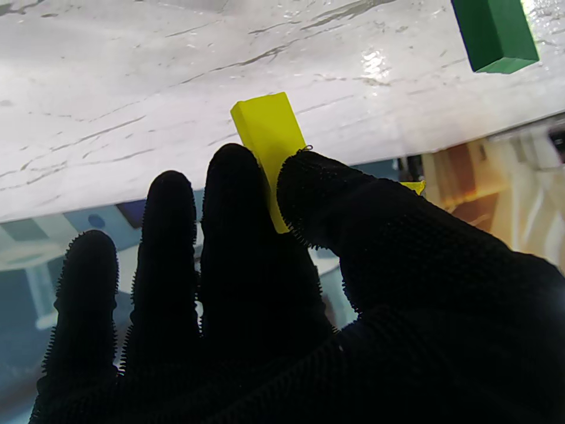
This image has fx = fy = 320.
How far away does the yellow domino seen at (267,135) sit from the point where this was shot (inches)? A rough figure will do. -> around 4 in
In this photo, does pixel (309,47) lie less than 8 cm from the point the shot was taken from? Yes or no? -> no
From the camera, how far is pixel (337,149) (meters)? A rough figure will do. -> around 0.37 m
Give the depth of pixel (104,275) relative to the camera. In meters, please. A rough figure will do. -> around 0.11 m
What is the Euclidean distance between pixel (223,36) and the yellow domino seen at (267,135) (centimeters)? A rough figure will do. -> around 4 cm
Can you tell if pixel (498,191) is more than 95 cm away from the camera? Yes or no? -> yes
